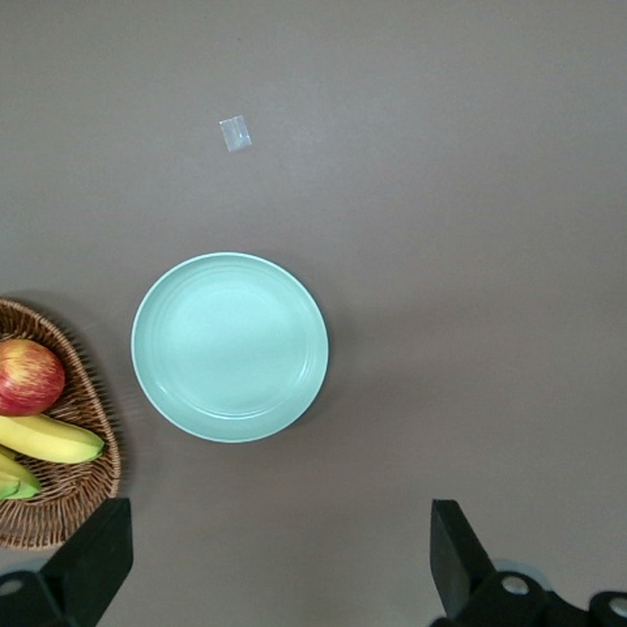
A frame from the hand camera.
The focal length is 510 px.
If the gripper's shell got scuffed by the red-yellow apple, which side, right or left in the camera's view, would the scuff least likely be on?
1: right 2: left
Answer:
1
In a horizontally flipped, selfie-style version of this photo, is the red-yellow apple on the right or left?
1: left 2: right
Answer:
2
